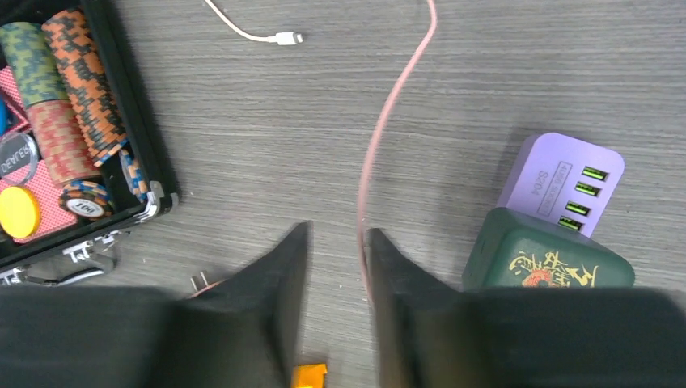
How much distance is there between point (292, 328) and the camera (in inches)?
3.84

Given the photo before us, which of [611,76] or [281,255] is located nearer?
[281,255]

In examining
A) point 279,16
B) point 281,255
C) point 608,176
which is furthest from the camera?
point 279,16

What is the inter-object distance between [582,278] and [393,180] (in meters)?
0.135

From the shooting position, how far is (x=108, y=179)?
300mm

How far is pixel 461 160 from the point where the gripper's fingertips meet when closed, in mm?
132

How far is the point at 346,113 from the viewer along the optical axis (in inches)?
10.26

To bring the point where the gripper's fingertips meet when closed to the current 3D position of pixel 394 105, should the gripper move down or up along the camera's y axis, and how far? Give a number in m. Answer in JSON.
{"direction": "up", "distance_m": 0.081}

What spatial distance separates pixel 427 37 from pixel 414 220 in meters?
0.128

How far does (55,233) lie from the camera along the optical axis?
31.7 centimetres

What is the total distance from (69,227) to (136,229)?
0.177 feet

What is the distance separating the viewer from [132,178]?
0.915ft

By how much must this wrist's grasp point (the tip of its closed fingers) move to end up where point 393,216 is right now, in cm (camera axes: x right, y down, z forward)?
(3.9, -0.1, 11.1)

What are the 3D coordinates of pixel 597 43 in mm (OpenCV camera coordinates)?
(155, -94, 213)

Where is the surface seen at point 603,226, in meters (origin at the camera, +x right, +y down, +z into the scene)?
(0.168, 0.021, 0.224)

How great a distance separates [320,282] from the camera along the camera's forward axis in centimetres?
28.3

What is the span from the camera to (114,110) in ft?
0.910

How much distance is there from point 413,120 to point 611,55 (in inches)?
4.90

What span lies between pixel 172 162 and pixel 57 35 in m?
0.127

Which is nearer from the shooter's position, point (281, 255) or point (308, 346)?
point (281, 255)

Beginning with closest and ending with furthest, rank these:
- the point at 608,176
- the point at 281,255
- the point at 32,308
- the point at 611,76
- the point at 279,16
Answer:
1. the point at 32,308
2. the point at 281,255
3. the point at 608,176
4. the point at 611,76
5. the point at 279,16

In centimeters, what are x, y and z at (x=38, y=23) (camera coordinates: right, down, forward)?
(-25.6, -14.3, 29.0)

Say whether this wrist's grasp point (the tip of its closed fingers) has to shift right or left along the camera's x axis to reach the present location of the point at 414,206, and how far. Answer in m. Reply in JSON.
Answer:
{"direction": "right", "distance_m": 0.054}

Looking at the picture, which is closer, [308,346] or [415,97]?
[415,97]

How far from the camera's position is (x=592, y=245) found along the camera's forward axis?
0.521 feet

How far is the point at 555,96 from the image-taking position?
0.223 meters

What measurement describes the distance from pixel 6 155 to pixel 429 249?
0.398 meters
